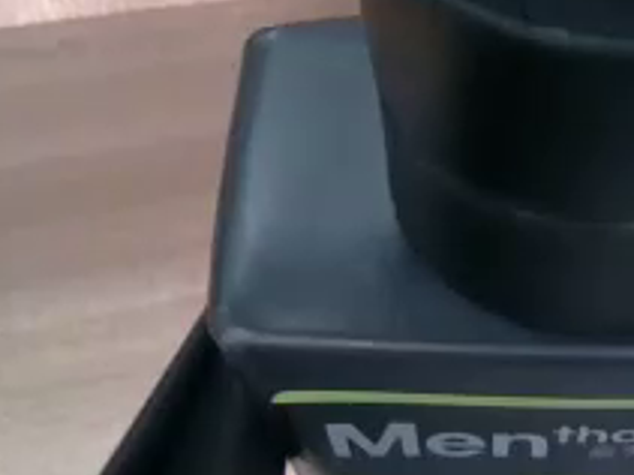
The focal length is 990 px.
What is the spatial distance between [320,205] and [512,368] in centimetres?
2.4

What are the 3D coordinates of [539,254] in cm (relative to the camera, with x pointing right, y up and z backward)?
(1.7, -0.1, -7.2)

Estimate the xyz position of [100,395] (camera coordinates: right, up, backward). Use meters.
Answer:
(-0.089, -0.066, -0.417)

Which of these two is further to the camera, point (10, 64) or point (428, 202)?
point (10, 64)

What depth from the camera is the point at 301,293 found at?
0.291 ft

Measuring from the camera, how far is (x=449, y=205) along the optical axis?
0.074 m

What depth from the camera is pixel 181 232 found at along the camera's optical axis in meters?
0.463

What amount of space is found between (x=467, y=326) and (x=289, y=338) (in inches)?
0.62

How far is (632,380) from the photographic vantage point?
85 mm

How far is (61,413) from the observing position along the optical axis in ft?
1.354

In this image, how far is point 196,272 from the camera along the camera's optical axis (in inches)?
17.68

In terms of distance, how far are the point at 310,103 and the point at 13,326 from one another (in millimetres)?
368

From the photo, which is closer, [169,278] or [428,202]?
[428,202]

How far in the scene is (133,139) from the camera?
498 millimetres

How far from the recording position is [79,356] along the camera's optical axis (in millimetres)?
428

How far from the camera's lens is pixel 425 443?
3.98 inches

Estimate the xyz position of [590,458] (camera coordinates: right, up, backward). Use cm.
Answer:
(2.9, -2.4, -10.1)
